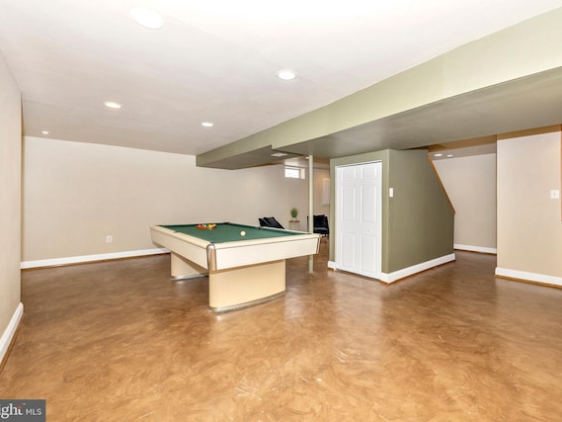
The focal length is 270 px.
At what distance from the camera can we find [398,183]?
14.0 ft

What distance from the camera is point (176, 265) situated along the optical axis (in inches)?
173

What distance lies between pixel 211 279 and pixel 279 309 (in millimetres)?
854

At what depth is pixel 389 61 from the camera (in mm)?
2194

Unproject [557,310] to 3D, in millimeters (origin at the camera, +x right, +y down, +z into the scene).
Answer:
(3173, 1143, 2972)

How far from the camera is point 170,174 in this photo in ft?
21.7

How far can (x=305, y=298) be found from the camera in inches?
138

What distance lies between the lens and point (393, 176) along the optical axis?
165 inches

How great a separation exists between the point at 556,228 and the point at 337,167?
3426mm

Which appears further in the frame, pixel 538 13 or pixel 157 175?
pixel 157 175

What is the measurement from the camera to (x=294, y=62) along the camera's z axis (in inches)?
89.3

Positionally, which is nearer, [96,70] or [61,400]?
[61,400]

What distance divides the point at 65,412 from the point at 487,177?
8.24 metres

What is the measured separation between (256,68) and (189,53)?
1.81 feet

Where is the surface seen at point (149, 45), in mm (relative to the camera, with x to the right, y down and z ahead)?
(-978, -1235, 2086)

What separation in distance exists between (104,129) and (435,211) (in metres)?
5.99

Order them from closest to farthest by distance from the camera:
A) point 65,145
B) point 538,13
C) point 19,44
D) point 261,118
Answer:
point 538,13, point 19,44, point 261,118, point 65,145

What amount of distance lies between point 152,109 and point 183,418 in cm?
333

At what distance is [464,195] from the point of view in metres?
6.90

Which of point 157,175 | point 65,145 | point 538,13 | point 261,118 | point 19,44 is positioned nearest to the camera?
point 538,13

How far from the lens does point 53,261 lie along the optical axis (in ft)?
17.8

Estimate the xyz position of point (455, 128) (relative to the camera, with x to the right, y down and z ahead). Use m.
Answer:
(1.94, -0.91, 2.92)

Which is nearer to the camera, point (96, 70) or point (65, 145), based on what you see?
point (96, 70)
